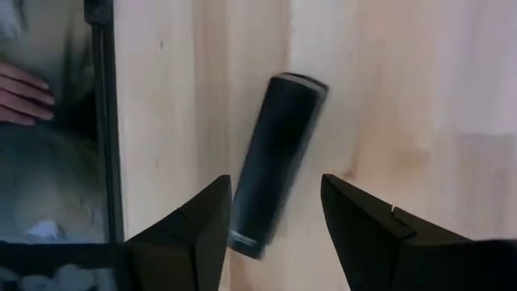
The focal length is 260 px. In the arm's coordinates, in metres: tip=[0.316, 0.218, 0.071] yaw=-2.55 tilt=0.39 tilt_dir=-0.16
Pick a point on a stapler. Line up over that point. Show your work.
Stapler: at (278, 165)
Spot straight below the gripper: (303, 162)
Offset right in the picture ≈ -0.016 m
Offset up in the picture ≈ -0.002 m
Picture right, in the arm's axes = (cos(yaw), sin(yaw)) = (cos(-2.55), sin(-2.55)) = (-0.830, -0.558)
Picture up, in the arm's axes = (-sin(yaw), cos(yaw)) = (0.558, -0.830)
Move = offset right · picture right + offset up · picture up = -0.016 · (-0.830, -0.558) + (-0.002) · (0.558, -0.830) = (0.012, 0.011) m
Goal = tip + move = (0.316, 0.218) + (0.012, 0.011) = (0.328, 0.229) m
Distance to move = √(0.012² + 0.011²) = 0.016 m
Lined up before the move (within 0.02 m)? 0.016 < 0.02, so yes
